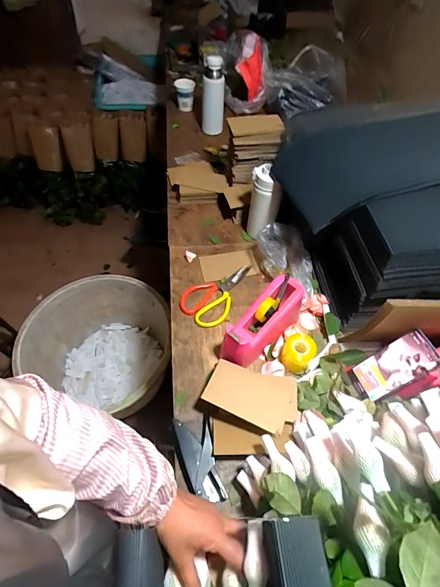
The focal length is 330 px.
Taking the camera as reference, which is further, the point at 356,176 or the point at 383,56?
the point at 383,56

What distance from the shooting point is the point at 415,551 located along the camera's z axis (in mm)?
303

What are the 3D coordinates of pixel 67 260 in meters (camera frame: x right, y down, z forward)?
(-0.851, -0.186, 1.815)

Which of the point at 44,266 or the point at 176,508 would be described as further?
the point at 44,266

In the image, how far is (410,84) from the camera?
1544 millimetres

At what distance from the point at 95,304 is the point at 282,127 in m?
0.980

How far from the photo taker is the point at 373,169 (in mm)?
661

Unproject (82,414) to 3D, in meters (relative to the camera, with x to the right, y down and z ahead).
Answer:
(-0.164, 0.144, 0.388)

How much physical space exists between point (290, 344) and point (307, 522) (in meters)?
0.312

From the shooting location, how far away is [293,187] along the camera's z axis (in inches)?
28.38

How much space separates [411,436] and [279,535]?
0.207m

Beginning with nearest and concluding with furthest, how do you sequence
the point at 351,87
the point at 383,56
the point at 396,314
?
1. the point at 396,314
2. the point at 383,56
3. the point at 351,87

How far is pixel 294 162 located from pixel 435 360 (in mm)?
478

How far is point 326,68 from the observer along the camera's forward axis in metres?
1.250

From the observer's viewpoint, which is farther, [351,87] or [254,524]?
[351,87]

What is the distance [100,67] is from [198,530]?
8.178 ft

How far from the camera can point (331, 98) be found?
1177 mm

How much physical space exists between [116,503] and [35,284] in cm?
174.9

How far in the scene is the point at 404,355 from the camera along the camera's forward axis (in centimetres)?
58.7

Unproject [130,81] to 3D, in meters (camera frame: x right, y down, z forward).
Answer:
(-0.572, -1.346, 2.071)

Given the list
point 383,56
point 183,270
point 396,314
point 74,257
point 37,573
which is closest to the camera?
point 37,573

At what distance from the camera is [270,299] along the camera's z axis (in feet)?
2.094

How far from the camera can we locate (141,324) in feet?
4.751
